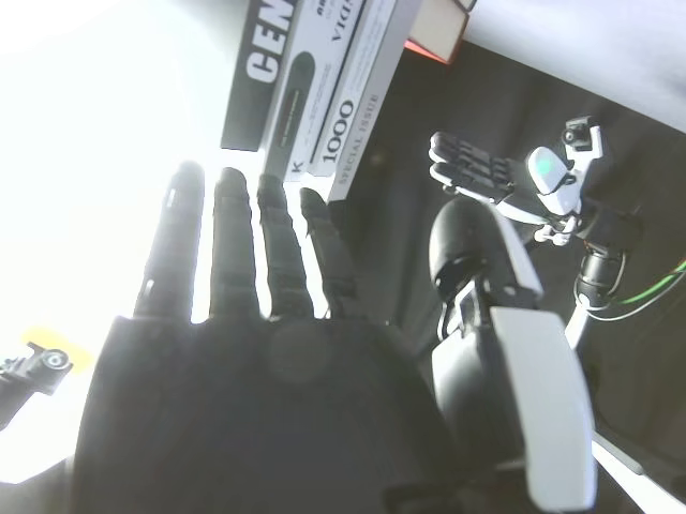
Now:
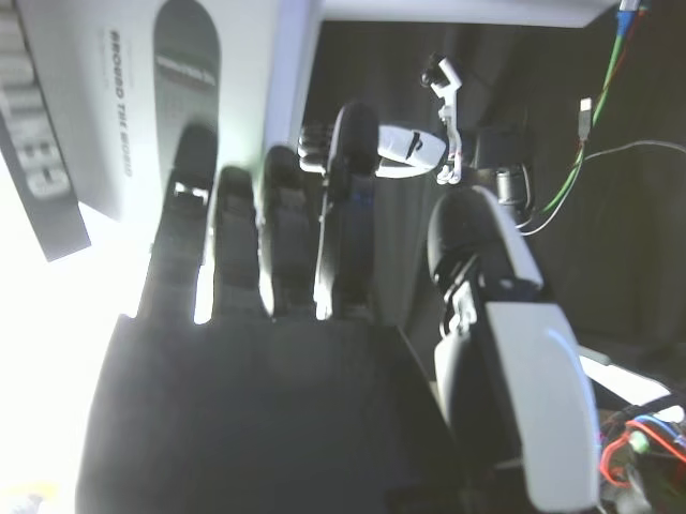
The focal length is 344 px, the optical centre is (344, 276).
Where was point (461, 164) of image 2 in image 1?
[572, 230]
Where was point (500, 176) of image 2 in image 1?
[595, 255]
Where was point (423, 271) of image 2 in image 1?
hidden
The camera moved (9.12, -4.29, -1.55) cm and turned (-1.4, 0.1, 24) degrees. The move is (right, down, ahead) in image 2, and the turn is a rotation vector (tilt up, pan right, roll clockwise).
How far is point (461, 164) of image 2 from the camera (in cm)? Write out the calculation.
Match in image 1: (572, 230)
Lens distortion: small
Corrected for the turn = (572, 230) rotated by (1.4, -0.1, -24) degrees = (532, 132)
Disparity in x = 532 - 461 = 71 px
Pixels from centre = 532 - 344 = 188 px
Depth = (focal length * move right - pixels from centre * move ahead) / disparity = (344 * 9.12 - 188 * (-1.55)) / 71 = (3137.28 - (-291.4)) / 71 = 3428.68 / 71 = 48.3 cm
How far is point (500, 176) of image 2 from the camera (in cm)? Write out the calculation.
Match in image 1: (595, 255)
Lens distortion: too large to triangulate
Depth ~ 50.3 cm
